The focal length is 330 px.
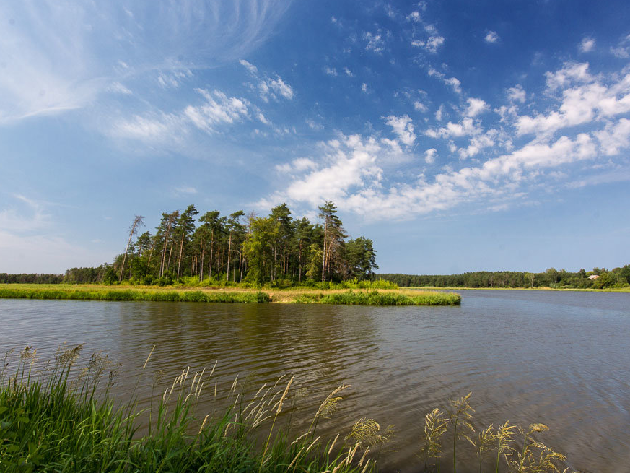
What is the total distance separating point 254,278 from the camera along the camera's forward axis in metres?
65.0

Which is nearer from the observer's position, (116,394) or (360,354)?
(116,394)

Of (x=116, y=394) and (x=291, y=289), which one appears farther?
(x=291, y=289)

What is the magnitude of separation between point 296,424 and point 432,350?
12090 mm

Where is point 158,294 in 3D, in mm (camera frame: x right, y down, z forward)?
(-23926, 9201, 48865)

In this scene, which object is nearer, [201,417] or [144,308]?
[201,417]

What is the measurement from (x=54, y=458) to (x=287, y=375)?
947 cm

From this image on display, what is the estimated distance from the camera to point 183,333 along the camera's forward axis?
20831 mm

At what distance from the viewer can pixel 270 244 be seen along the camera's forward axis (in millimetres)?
67657

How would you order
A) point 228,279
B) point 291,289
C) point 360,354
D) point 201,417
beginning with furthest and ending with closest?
point 228,279 > point 291,289 > point 360,354 > point 201,417

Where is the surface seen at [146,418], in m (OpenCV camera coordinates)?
(-4.12, 4.46, 7.93)

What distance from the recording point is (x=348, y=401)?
1036cm

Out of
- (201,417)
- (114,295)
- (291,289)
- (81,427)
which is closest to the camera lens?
(81,427)

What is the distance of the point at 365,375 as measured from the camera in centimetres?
1323

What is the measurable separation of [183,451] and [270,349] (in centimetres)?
1355

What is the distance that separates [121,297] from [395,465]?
50.2 m

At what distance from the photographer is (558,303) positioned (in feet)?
225

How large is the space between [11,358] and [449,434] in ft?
53.2

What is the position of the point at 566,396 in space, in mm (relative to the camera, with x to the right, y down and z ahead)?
(8198, 5322, 12111)

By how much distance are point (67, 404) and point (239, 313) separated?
29701 millimetres

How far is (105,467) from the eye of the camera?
3498 millimetres

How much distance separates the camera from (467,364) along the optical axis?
1570 cm

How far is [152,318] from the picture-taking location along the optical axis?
90.8 ft
